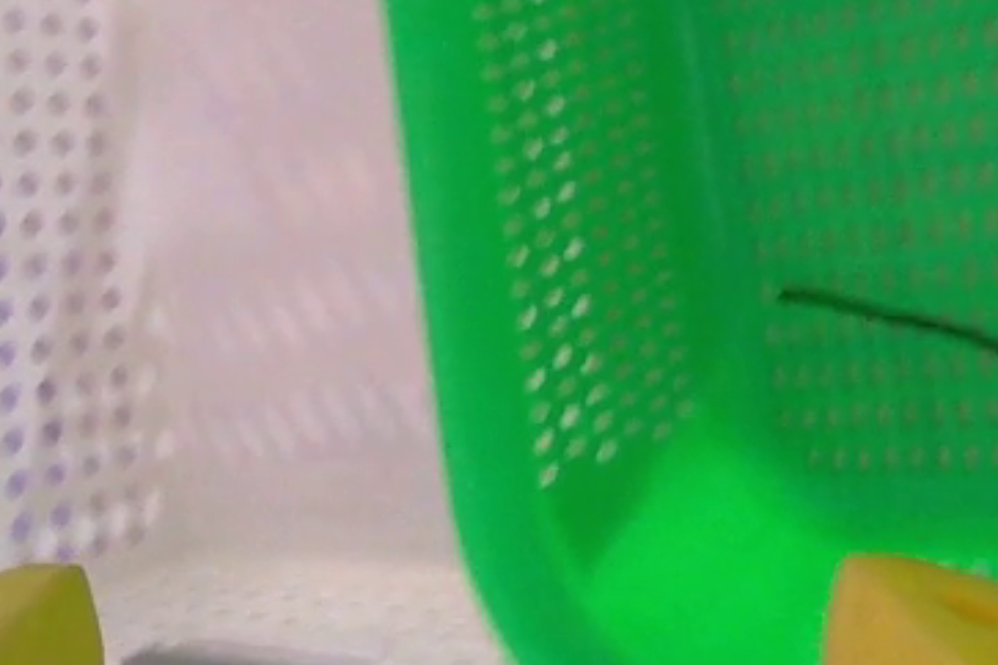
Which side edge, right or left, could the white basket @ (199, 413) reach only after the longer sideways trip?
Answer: Right.
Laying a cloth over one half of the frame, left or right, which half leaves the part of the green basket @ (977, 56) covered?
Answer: Right.
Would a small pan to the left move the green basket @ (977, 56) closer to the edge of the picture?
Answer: Yes.
